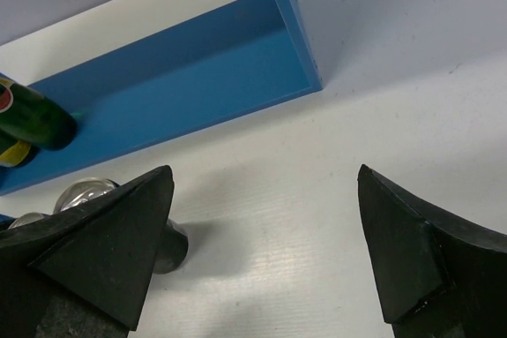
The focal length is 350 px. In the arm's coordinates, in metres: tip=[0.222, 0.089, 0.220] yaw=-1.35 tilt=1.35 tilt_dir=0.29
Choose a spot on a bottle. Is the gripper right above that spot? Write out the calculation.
Bottle: at (18, 110)
Going straight down, the gripper lands at: (345, 248)
Gap right in the picture ≈ -0.380 m
Gap up in the picture ≈ 0.169 m
Picture right, in the arm's axes = (cos(yaw), sin(yaw)) = (cos(-1.35), sin(-1.35)) = (0.219, -0.976)
Picture up, in the arm's axes = (-sin(yaw), cos(yaw)) = (0.976, 0.219)
Move = gap right × picture right + gap up × picture up = -0.380 × (0.219, -0.976) + 0.169 × (0.976, 0.219) = (0.082, 0.408) m
New position = tip + move = (0.222, 0.089) + (0.082, 0.408) = (0.304, 0.497) m
Distance to move = √(0.082² + 0.408²) = 0.416 m
Lined up (within 0.02 m)? 0.416 ≥ 0.02, so no
